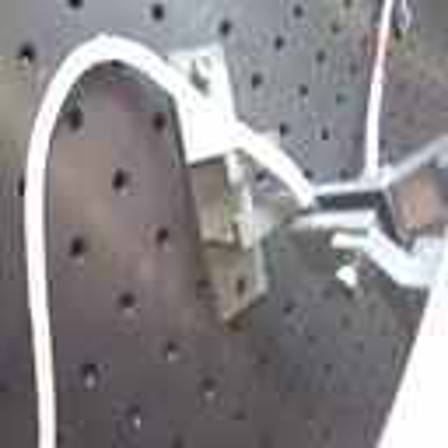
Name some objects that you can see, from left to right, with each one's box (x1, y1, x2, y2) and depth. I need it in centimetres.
1. white cable: [24, 35, 315, 448]; 11.8 cm
2. metal bracket: [168, 46, 266, 322]; 15.2 cm
3. metal screw: [192, 49, 217, 84]; 14.6 cm
4. white cable: [364, 0, 396, 175]; 21.6 cm

